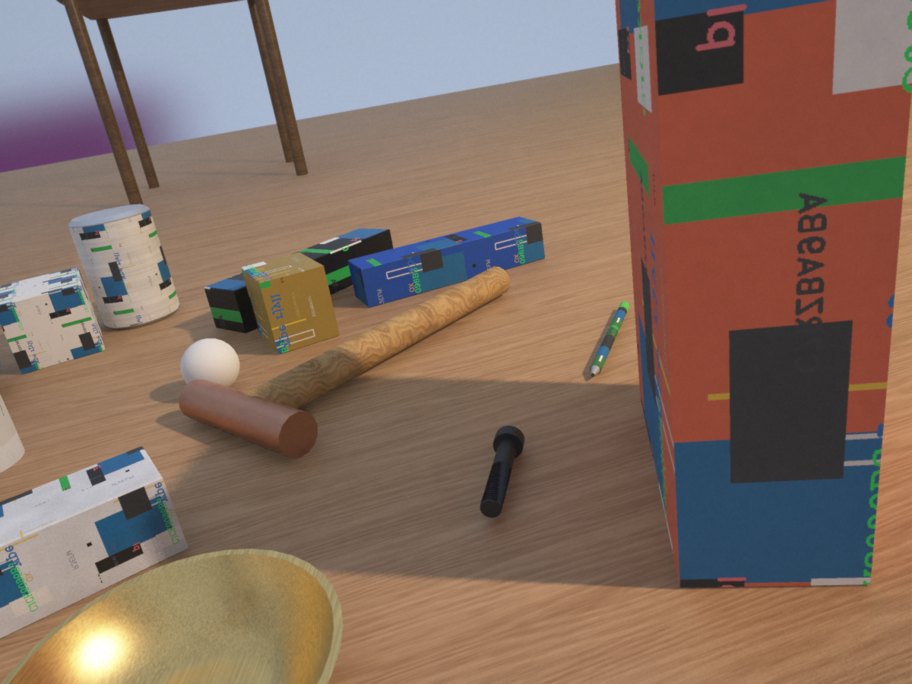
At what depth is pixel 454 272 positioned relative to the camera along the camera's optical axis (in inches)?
25.69

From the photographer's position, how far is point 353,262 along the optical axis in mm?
641

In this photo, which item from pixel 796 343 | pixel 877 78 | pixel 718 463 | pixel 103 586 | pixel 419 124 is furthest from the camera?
pixel 419 124

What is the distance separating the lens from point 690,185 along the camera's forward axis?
0.662ft

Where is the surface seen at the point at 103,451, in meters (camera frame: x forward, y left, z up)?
(0.442, 0.224, -0.069)

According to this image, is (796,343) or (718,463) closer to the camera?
(796,343)

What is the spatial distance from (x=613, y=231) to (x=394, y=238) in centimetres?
28.0

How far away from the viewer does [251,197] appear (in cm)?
143.0

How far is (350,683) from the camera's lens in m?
0.24

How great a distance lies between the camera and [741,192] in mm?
201

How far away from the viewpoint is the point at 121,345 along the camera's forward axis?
641 millimetres

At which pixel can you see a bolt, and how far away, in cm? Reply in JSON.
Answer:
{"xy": [501, 469], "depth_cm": 33.0}

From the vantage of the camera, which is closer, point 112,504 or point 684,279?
point 684,279

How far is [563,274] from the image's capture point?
632mm

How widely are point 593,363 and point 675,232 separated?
231 millimetres

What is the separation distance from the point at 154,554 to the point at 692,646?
235 mm

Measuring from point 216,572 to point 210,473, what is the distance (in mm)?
131

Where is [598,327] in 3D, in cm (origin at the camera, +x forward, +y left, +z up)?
(50.5, -10.3, 1.1)
